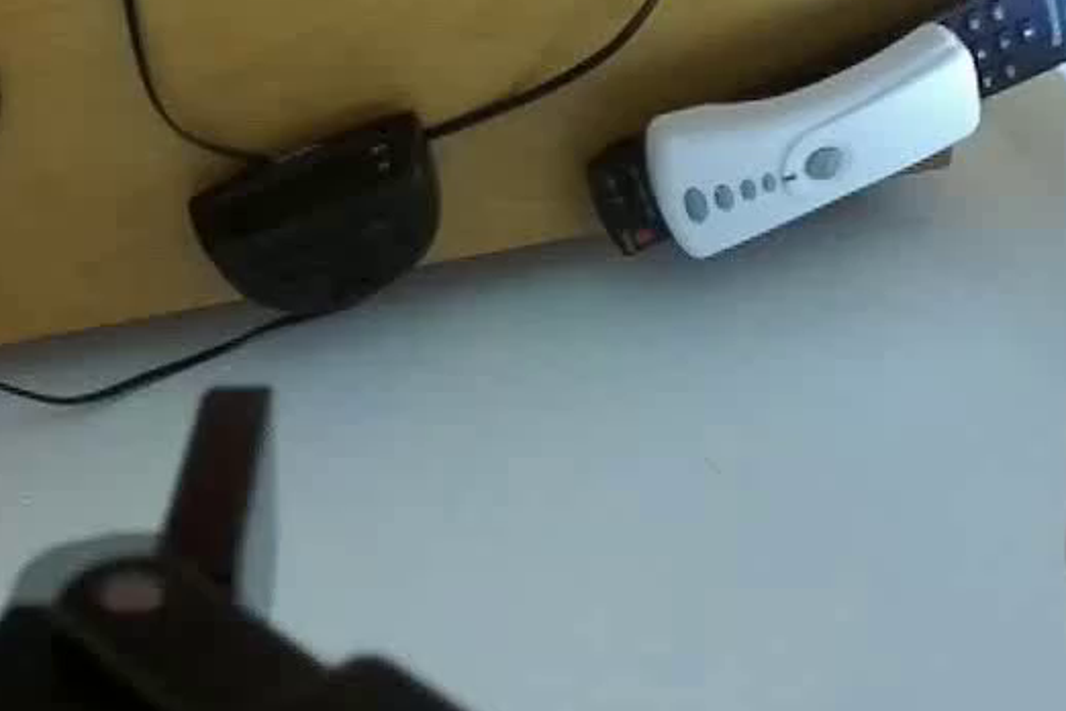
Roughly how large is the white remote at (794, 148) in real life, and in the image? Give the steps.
Real size ~ 13.6 cm
Edge pixels: (658, 196), (978, 85)
Size in pixels = sqrt((978 - 658)**2 + (196 - 85)**2) = 339 px
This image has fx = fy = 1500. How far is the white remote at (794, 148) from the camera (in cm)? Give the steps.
Distance from the camera = focal length * real size / size in pixels = 1500 * 13.6 / 339 = 60.2 cm
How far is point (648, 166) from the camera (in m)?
0.631
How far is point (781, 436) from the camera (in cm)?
60.1
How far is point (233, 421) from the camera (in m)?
0.143
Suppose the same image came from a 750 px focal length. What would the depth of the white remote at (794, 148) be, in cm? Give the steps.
Distance from the camera = focal length * real size / size in pixels = 750 * 13.6 / 339 = 30.1 cm
